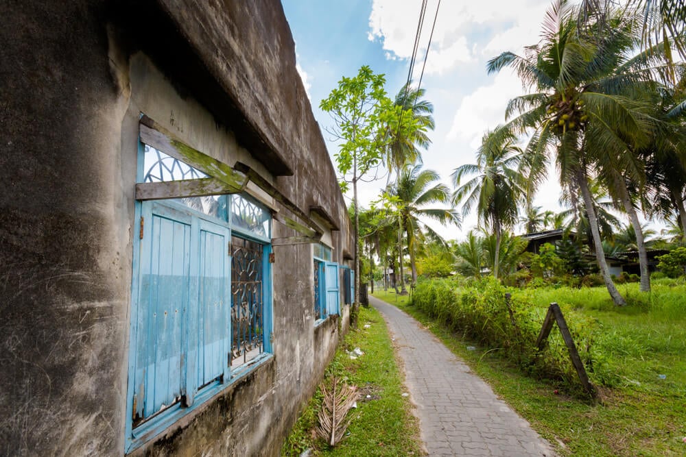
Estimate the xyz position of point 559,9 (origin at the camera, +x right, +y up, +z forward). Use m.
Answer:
(6.47, 6.54, 9.16)

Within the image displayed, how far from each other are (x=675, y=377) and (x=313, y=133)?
6.69 metres

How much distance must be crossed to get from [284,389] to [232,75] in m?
3.01

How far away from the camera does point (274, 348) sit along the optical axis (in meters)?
3.06

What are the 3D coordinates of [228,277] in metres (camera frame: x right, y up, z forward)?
(-0.86, -0.37, 2.30)

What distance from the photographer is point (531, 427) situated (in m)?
3.40

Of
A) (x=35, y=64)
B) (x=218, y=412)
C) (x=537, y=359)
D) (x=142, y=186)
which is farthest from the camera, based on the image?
(x=537, y=359)

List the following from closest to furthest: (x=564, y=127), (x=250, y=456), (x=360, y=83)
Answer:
(x=250, y=456)
(x=360, y=83)
(x=564, y=127)

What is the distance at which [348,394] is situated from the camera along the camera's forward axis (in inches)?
166

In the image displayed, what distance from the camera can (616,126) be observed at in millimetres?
8578

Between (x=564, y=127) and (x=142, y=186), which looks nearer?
(x=142, y=186)

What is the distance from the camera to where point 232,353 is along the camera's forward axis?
8.02 ft

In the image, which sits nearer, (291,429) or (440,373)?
(291,429)

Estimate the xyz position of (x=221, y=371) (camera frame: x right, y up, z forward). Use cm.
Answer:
(-84, -98, 212)

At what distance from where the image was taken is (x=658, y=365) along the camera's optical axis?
4.86 metres

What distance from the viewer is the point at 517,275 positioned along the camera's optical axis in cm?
1662

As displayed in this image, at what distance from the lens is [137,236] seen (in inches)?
58.0

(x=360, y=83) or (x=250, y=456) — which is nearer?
(x=250, y=456)

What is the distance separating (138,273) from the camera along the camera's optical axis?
4.81ft

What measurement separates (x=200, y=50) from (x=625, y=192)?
12.3 metres

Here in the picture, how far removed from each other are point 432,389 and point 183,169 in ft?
15.0

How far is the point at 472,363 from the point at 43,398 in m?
6.20

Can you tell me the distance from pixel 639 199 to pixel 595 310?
5936 millimetres
